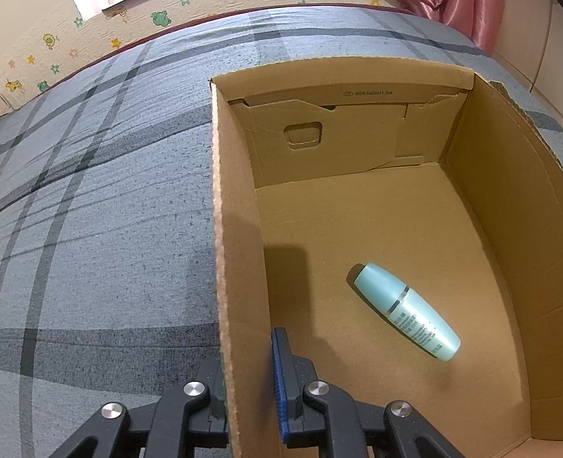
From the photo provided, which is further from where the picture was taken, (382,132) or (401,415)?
(382,132)

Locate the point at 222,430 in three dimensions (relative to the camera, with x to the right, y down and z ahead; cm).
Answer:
(-1.6, 5.6, 5.9)

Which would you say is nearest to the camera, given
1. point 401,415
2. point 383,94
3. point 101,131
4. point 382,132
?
point 401,415

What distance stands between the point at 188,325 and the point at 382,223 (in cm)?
17.3

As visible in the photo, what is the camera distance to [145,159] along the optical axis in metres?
0.30

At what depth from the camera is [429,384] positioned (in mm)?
144

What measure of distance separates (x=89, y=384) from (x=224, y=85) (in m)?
0.25

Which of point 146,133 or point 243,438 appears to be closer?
point 243,438

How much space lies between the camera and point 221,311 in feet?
0.26

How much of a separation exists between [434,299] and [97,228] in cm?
32.6

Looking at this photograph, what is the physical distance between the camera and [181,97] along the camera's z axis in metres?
0.37

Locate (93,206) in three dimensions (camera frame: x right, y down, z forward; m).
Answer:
(-0.219, -0.035, 0.265)

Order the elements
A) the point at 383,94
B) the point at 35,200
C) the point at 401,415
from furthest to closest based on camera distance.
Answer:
the point at 35,200 → the point at 383,94 → the point at 401,415

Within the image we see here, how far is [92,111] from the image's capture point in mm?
412

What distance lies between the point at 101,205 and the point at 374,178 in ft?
0.96

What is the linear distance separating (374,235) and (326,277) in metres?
0.05

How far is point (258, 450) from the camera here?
6.6cm

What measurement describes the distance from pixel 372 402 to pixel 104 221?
301 mm

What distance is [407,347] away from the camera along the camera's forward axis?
16.0cm

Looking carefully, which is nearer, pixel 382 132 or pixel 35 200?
pixel 382 132

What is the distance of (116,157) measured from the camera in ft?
1.02

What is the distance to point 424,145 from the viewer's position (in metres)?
0.23

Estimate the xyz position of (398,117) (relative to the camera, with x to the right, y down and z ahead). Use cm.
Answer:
(9.8, -9.5, 19.8)
